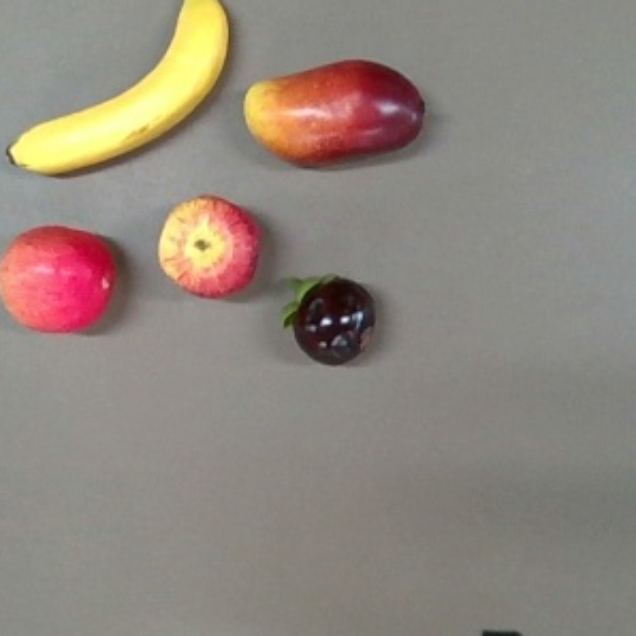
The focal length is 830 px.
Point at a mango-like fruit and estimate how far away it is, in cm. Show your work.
Location: (338, 112)
Endpoints: (253, 133), (419, 93)
Span in pixels = √((419 - 253)² + (133 - 93)²) = 171 px
Real span ≈ 11.5 cm
Depth = focal length × real span / span in pixels = 830 × 11.5 / 171 = 55.8 cm
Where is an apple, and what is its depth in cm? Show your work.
Location: (210, 235)
Endpoints: (194, 294), (225, 199)
Span in pixels = √((225 - 194)² + (294 - 199)²) = 100 px
Real span ≈ 6.7 cm
Depth = focal length × real span / span in pixels = 830 × 6.7 / 100 = 55.6 cm
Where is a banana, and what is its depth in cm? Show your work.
Location: (77, 139)
Endpoints: (60, 174), (219, 1)
Span in pixels = √((219 - 60)² + (174 - 1)²) = 235 px
Real span ≈ 16.5 cm
Depth = focal length × real span / span in pixels = 830 × 16.5 / 235 = 58.3 cm
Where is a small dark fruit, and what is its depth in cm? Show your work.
Location: (329, 314)
Endpoints: (284, 320), (374, 320)
Span in pixels = 374 - 284 = 90 px
Real span ≈ 6.4 cm
Depth = focal length × real span / span in pixels = 830 × 6.4 / 90 = 59.0 cm
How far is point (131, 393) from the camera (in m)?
0.632
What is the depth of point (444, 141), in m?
0.596
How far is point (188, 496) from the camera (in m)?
0.639
